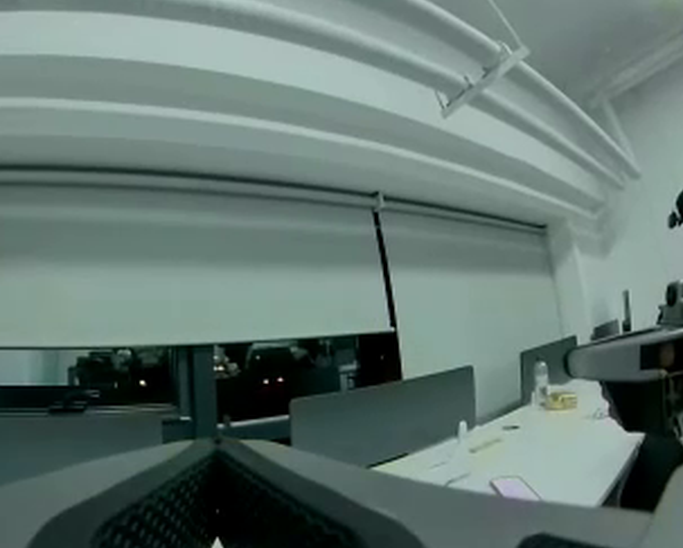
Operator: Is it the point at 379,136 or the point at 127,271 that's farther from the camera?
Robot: the point at 379,136
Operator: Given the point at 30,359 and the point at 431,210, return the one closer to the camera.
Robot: the point at 30,359
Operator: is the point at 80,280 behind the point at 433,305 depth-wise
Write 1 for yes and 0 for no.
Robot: 0
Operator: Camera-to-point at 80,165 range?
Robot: 85.8 centimetres
